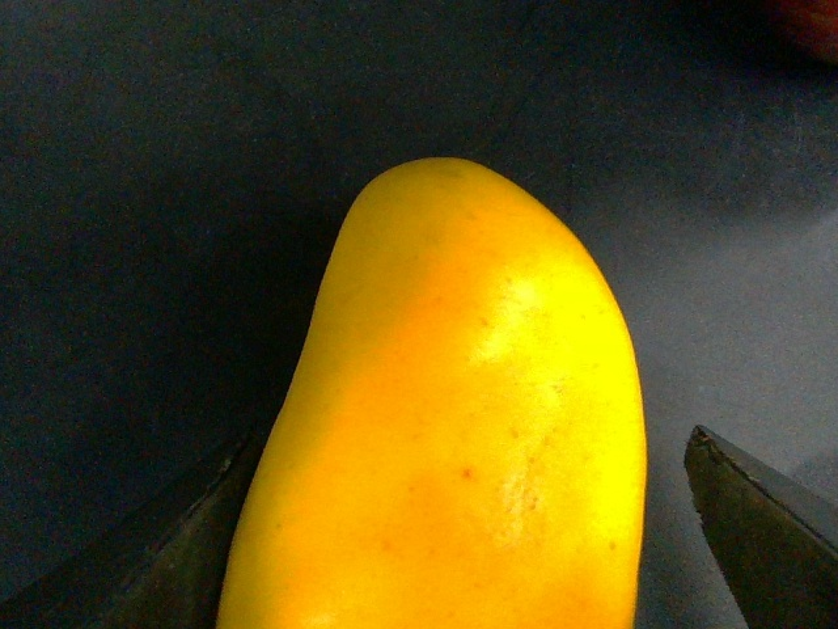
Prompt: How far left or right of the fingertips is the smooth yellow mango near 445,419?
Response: Left by 4 millimeters.

